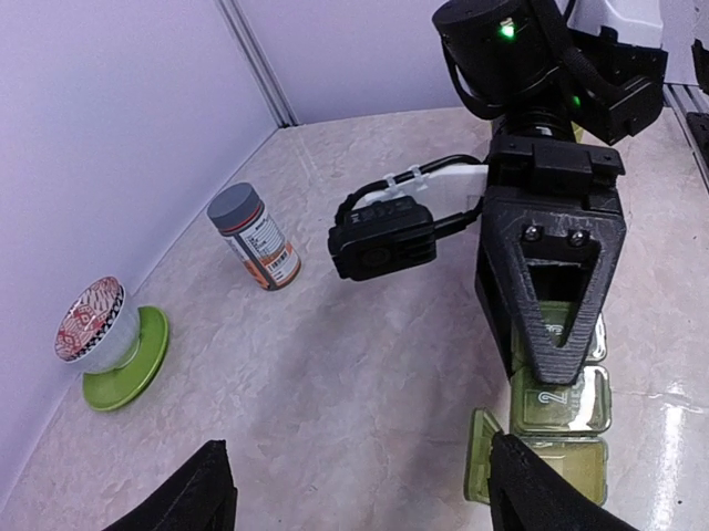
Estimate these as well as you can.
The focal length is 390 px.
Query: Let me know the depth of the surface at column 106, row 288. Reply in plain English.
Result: The distance between the lens and the surface at column 106, row 288 is 42.0 cm.
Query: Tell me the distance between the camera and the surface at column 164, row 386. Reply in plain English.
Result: The distance between the lens and the surface at column 164, row 386 is 36.9 cm.
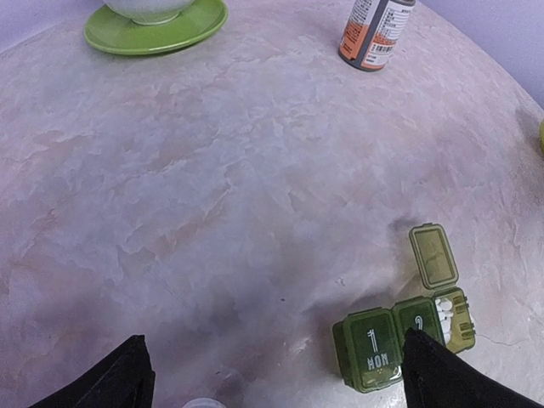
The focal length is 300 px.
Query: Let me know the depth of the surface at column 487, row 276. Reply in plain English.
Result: The distance between the lens and the surface at column 487, row 276 is 18.8 cm.
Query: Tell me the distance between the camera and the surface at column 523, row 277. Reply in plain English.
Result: The distance between the lens and the surface at column 523, row 277 is 19.4 cm.
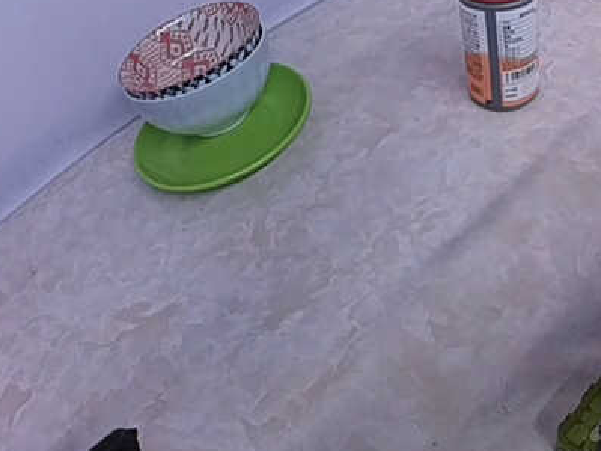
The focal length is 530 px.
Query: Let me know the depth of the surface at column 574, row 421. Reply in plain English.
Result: The distance between the lens and the surface at column 574, row 421 is 19.9 cm.
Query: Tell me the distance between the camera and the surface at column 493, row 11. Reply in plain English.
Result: The distance between the lens and the surface at column 493, row 11 is 29.3 cm.
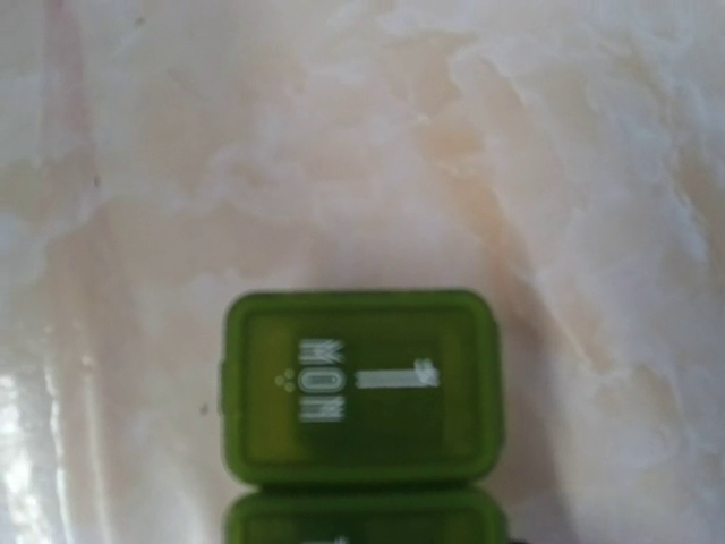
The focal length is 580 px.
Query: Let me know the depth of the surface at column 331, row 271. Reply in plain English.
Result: The distance between the lens and the surface at column 331, row 271 is 11.1 cm.
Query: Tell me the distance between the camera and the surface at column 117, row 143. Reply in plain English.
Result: The distance between the lens and the surface at column 117, row 143 is 11.8 cm.
